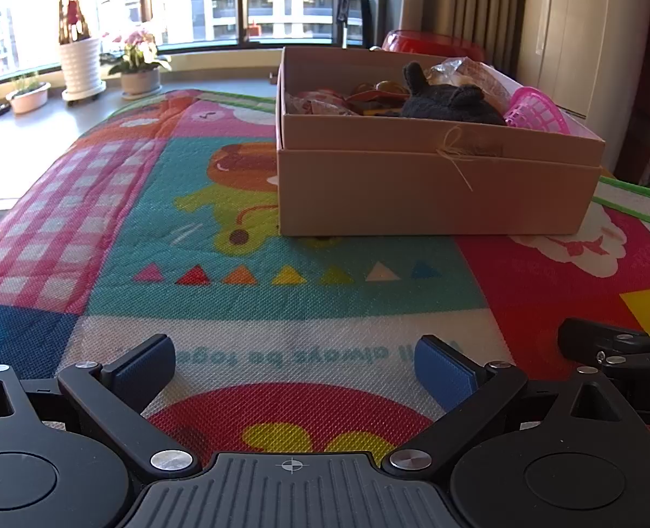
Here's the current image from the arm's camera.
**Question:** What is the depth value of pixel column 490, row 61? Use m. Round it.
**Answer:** around 0.95 meters

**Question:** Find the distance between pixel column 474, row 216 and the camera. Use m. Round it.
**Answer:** around 0.23 meters

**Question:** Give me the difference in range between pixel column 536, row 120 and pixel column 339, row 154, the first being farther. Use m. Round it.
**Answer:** around 0.03 meters

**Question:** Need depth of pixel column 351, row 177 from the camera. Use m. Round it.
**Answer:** around 0.20 meters

